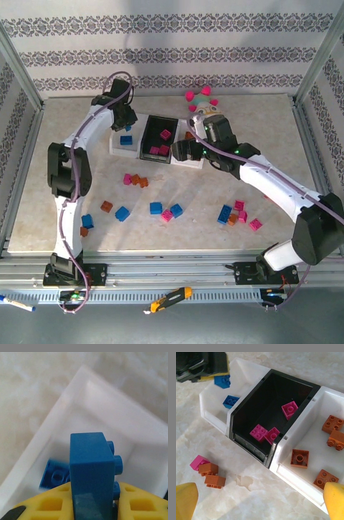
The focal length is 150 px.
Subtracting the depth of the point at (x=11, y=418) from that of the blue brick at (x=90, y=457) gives -4.8 inches.
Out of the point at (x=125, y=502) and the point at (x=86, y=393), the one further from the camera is the point at (x=86, y=393).
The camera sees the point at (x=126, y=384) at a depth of 8.2 inches.
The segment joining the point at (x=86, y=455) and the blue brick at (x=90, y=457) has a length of 0.1 inches.
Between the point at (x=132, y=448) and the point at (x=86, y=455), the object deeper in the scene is the point at (x=132, y=448).
